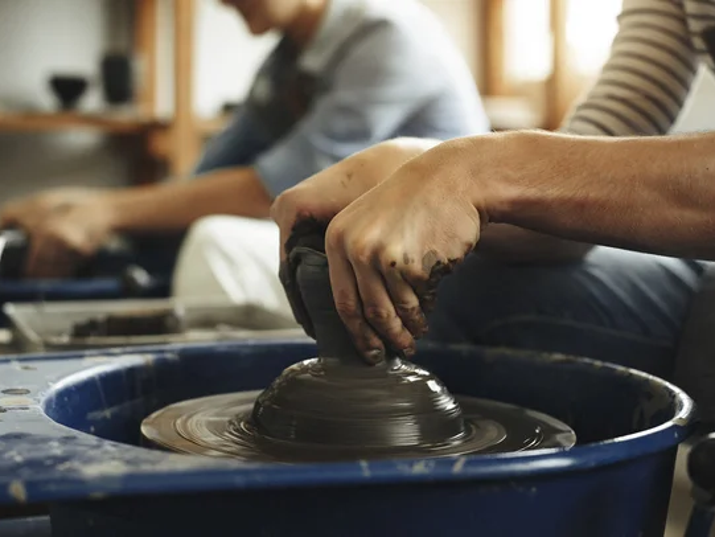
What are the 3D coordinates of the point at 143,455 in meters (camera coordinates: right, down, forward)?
(-0.12, 0.10, 0.55)

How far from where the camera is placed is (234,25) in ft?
12.8

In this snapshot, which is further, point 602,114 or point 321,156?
point 321,156

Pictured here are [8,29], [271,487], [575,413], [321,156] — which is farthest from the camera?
[8,29]

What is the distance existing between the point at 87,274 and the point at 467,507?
200 centimetres

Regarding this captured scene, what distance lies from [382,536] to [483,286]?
0.54 metres

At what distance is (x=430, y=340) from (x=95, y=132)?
2.93 metres

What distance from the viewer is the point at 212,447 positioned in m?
0.74

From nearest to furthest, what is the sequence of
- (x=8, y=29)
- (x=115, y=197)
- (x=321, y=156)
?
(x=321, y=156)
(x=115, y=197)
(x=8, y=29)

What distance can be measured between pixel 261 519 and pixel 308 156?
4.94 feet

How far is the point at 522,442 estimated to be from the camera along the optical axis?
0.79m

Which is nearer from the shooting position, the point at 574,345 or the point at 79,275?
the point at 574,345

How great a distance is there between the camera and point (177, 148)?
3.42m

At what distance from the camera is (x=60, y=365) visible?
0.85 metres

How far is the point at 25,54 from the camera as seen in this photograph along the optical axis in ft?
11.9

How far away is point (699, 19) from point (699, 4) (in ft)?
0.05

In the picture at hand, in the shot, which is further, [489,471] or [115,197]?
[115,197]

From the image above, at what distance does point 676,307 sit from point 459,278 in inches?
9.1

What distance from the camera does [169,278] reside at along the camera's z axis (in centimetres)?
235

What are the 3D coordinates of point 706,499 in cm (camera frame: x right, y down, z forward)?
(28, 18, 79)

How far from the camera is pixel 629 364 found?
3.47 feet

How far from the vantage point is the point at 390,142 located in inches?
37.9

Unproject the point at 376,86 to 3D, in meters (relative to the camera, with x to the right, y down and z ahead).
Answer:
(0.04, -0.37, 2.00)
